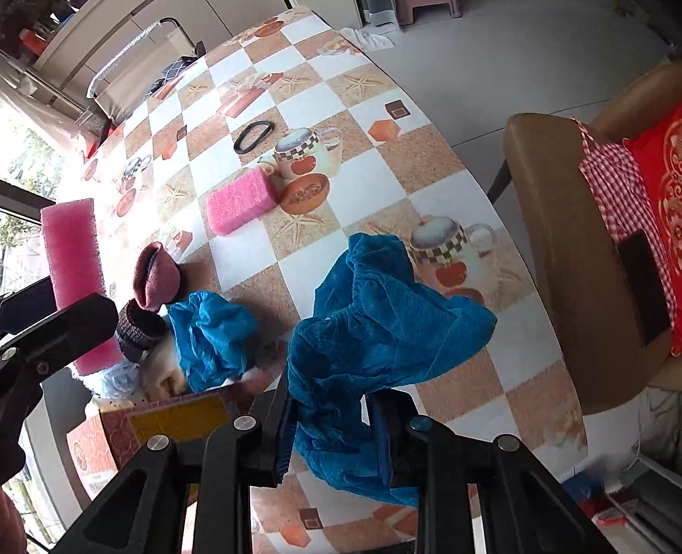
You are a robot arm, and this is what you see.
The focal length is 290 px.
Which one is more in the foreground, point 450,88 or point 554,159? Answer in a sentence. The nearer to the camera, of point 450,88 and point 554,159, is point 554,159.
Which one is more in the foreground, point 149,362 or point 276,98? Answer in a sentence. The nearer to the camera, of point 149,362 and point 276,98, is point 149,362.
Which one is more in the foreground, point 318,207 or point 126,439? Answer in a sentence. The nearer to the camera, of point 318,207 and point 126,439, is point 126,439.
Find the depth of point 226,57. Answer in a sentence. As far as I can tell, point 226,57 is 34.9cm from the camera.
